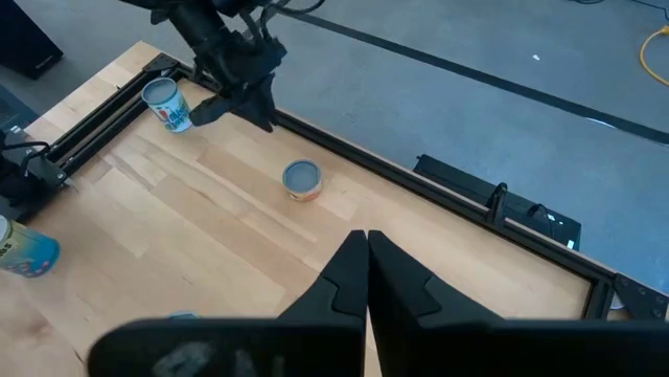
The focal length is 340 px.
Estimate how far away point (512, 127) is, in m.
1.641
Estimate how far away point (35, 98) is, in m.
2.021
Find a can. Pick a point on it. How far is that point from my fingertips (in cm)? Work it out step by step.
Where the fingertips would meet: pixel (366, 244), depth ≈ 10.9 cm
Can: pixel (163, 98), depth ≈ 62.5 cm
Forward = object depth − fingertip depth = 62.5 − 10.9 = 51.6 cm
Right of the fingertips ≈ -32.5 cm
Down from the fingertips ≈ -18.1 cm
Total distance = √(forward² + right² + down²) = √(51.6² + (-32.5)² + (-18.1)²) = 63.6 cm
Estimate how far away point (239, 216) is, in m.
0.573
